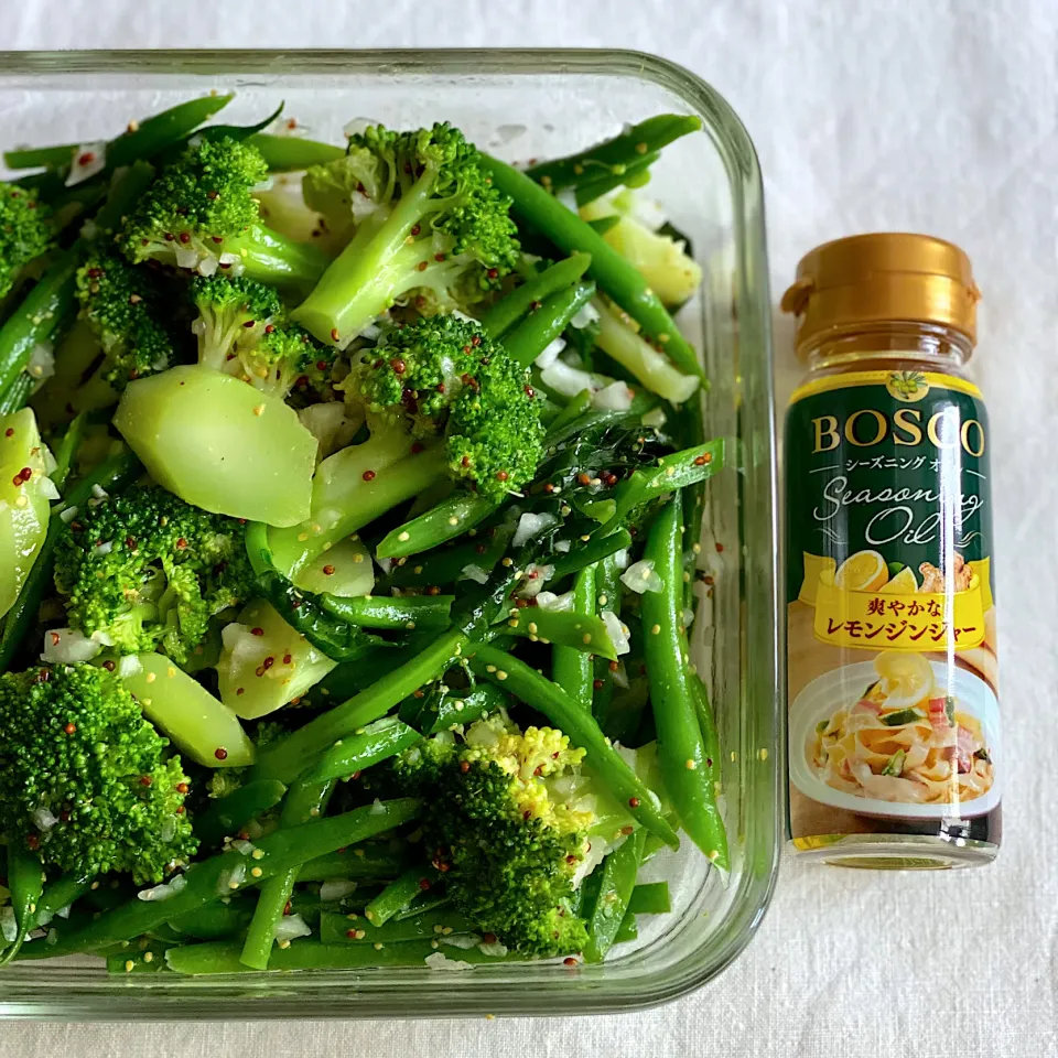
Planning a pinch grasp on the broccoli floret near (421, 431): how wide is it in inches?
1.5 in
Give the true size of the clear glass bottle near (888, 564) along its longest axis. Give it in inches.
I make the clear glass bottle near (888, 564) about 5.3 in.
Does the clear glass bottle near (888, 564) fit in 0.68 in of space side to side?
no
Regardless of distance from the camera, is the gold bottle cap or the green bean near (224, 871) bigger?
Probably the green bean.
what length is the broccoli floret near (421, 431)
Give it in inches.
It comes to about 2.4 in.
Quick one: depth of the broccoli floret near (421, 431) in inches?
The camera is 12.8 in from the broccoli floret near (421, 431).
